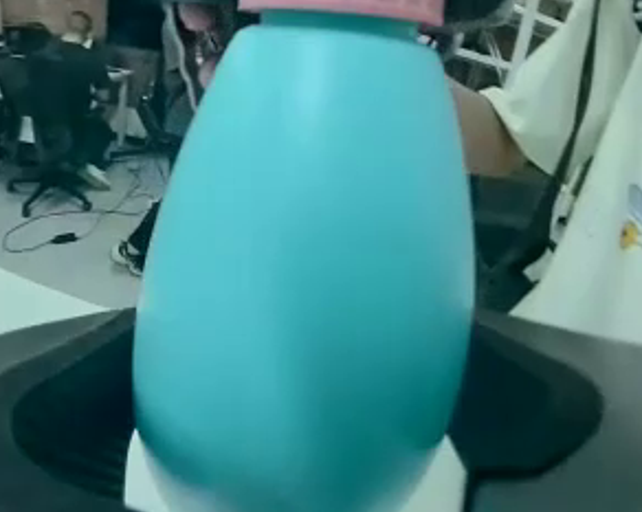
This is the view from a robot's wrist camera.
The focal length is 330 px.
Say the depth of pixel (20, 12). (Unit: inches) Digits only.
80.3
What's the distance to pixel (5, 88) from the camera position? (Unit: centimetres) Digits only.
125.7
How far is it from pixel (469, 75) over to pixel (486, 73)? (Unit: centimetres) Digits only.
16.3
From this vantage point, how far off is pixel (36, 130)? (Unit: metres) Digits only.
1.419
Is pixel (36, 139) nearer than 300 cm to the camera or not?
yes
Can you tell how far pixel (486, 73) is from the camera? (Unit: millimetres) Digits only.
2465
